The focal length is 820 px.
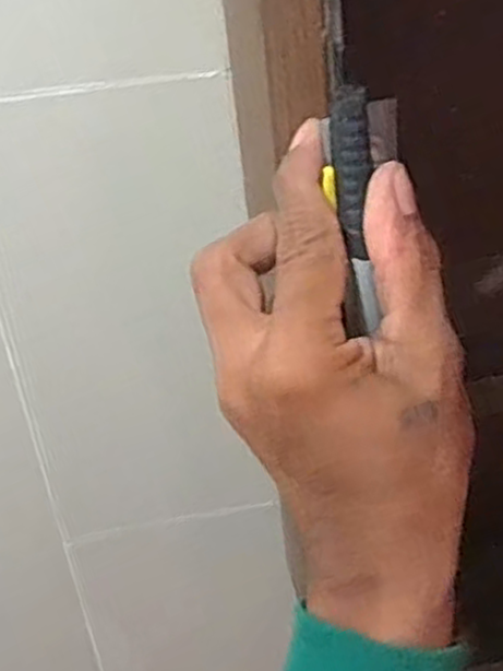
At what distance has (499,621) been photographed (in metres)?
0.518

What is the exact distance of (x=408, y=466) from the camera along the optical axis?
27.2 centimetres

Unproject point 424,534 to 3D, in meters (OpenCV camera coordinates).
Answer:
(0.060, 0.068, 0.278)

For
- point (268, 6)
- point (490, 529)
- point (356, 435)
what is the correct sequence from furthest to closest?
point (490, 529)
point (268, 6)
point (356, 435)

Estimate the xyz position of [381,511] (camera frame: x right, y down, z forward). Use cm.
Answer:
(4.4, 5.9, 27.2)

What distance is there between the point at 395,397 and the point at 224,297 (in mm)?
71

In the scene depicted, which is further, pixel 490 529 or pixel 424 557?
pixel 490 529

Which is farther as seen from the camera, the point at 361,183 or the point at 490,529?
the point at 490,529

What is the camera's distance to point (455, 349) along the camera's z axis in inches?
11.05

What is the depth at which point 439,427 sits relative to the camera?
276mm

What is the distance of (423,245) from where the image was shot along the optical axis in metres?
0.276

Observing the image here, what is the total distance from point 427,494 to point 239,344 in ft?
0.271

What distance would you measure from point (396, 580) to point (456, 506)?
3.4 centimetres

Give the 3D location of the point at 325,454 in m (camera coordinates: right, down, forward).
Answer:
(0.025, 0.039, 0.268)

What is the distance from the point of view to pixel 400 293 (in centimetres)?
27.6

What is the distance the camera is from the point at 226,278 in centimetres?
29.6

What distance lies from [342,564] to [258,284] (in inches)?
4.06

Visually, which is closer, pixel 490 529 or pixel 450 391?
pixel 450 391

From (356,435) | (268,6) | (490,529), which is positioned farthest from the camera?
(490,529)

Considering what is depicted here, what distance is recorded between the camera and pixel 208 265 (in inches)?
11.70

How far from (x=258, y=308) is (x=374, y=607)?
0.364ft

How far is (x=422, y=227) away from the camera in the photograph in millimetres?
278
